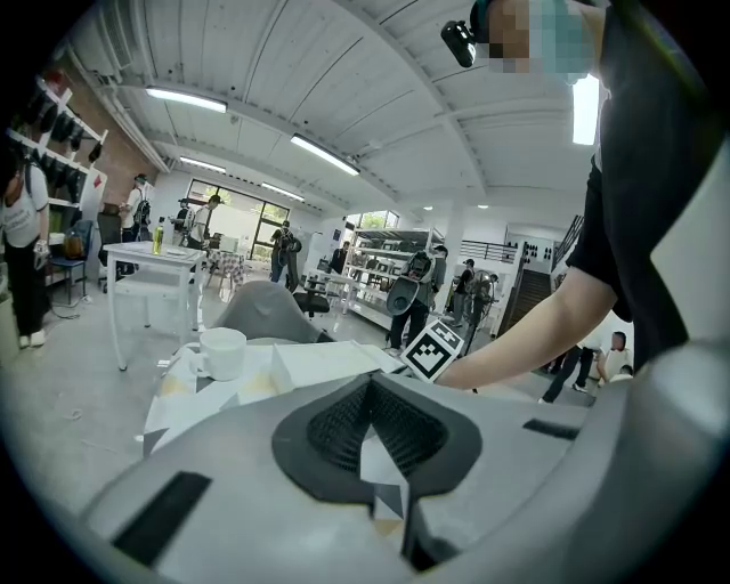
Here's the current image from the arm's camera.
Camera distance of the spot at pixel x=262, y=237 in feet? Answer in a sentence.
Its depth is about 14.9 ft.

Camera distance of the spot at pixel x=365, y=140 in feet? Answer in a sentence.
Its depth is about 7.1 ft.

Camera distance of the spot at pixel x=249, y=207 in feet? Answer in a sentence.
Its depth is about 13.9 ft.

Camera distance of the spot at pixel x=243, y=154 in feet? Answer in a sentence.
Its depth is about 9.2 ft.

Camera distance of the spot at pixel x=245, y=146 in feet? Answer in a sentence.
Its depth is about 8.2 ft.

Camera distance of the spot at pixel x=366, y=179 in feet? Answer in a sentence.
Its depth is about 10.3 ft.

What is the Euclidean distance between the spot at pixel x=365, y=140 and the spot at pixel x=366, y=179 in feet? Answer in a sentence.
I get 3.2 ft.

